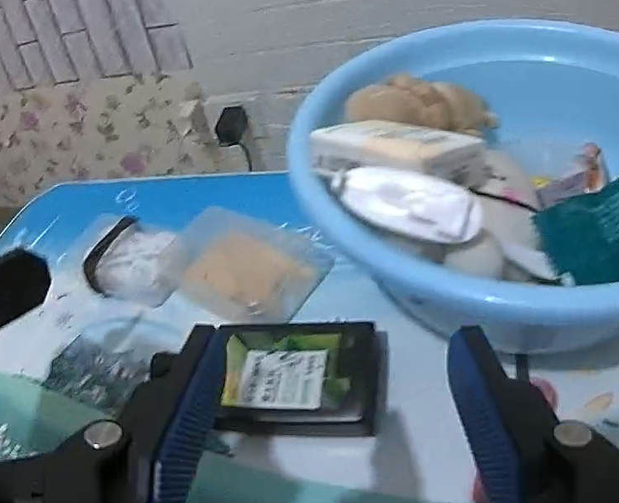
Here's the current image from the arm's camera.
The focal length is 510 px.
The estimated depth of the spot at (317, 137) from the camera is 22.0 centimeters.
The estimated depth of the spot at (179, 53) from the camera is 86.4 centimeters.
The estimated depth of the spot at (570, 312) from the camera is 15.1 centimeters.
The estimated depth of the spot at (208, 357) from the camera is 10.9 centimeters.
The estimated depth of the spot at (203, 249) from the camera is 31.3 centimeters.
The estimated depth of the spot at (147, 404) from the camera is 9.0 centimeters.
